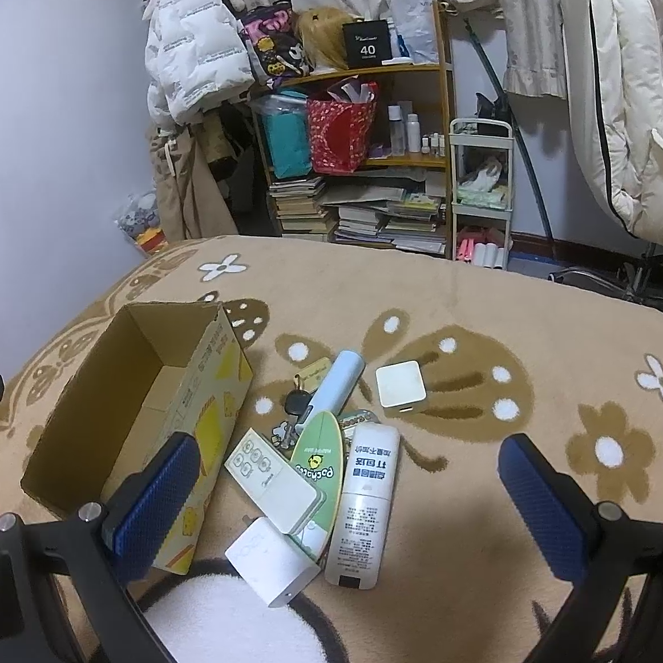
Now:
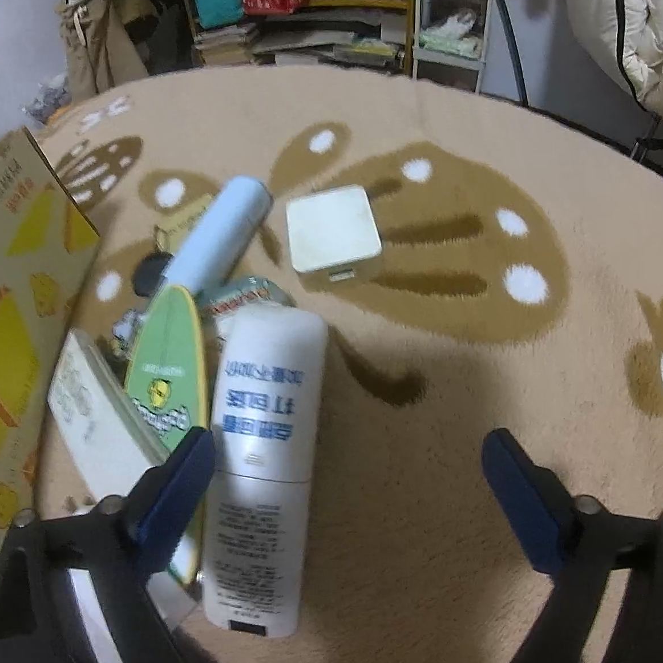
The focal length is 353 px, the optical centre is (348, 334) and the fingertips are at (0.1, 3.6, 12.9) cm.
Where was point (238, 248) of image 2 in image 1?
[348, 393]
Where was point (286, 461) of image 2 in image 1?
[381, 489]
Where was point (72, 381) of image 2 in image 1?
[254, 454]
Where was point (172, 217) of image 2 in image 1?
[303, 368]
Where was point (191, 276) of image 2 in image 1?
[328, 407]
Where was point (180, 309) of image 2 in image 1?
[329, 422]
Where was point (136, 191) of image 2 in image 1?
[273, 346]
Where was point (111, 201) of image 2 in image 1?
[256, 349]
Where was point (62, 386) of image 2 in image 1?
[242, 457]
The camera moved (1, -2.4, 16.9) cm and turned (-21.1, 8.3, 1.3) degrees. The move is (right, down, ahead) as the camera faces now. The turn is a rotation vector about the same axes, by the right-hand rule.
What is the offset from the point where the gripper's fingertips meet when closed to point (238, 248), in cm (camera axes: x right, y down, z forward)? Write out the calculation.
In image 1: (348, 393)
Lens distortion: too large to triangulate
Depth ≈ 18.9 cm
Right of the camera ≈ -6.2 cm
Down from the camera ≈ -4.9 cm
From the fingertips = (right, down, depth) − fingertips = (-6.2, -4.9, 18.9) − (0.1, 3.6, 12.9) = (-6.3, -8.5, 6.0) cm
Would the fingertips close on that exact spot? no
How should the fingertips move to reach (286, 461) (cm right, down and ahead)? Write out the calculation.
In image 1: (381, 489)
Lens distortion: too large to triangulate
Depth ≈ 11.7 cm
Right of the camera ≈ -2.2 cm
Down from the camera ≈ 4.5 cm
From the fingertips = (right, down, depth) − fingertips = (-2.2, 4.5, 11.7) − (0.1, 3.6, 12.9) = (-2.3, 0.9, -1.2) cm
Would the fingertips close on that exact spot? maybe
